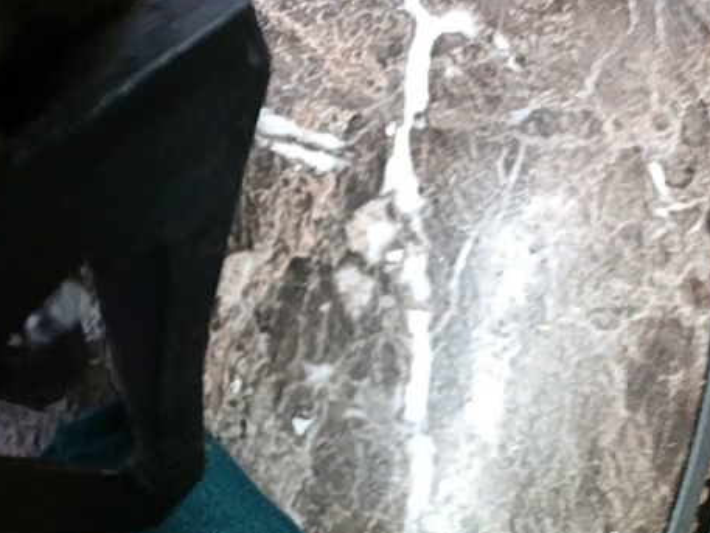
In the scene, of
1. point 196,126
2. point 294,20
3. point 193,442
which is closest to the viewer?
point 196,126

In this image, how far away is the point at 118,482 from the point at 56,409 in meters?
0.049

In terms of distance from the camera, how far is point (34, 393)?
0.095 metres

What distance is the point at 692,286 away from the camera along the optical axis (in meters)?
0.126

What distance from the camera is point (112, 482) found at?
0.216 feet

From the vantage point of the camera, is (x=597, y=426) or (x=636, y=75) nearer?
(x=597, y=426)

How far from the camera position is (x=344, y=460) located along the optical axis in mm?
108

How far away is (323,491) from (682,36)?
17.6 centimetres

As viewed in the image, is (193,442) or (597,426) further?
(597,426)

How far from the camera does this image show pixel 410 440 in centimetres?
11.1

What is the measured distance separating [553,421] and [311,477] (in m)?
0.057

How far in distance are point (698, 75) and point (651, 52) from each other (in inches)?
0.75

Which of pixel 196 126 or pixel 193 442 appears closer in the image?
pixel 196 126

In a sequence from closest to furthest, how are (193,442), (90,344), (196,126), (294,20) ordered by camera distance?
(196,126) < (193,442) < (90,344) < (294,20)

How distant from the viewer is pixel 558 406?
0.380ft

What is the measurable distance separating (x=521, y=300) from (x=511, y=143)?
39 mm

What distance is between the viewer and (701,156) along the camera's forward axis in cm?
13.6

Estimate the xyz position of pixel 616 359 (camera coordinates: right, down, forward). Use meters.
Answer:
(0.065, 0.021, 0.120)

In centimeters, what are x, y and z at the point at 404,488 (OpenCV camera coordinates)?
(1.2, 4.8, 10.8)

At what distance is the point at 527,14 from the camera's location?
0.139 meters

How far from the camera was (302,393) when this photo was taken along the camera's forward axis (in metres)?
0.111

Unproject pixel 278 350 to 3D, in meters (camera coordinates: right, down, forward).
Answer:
(-0.016, 0.018, 0.112)

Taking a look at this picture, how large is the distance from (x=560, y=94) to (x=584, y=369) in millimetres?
72
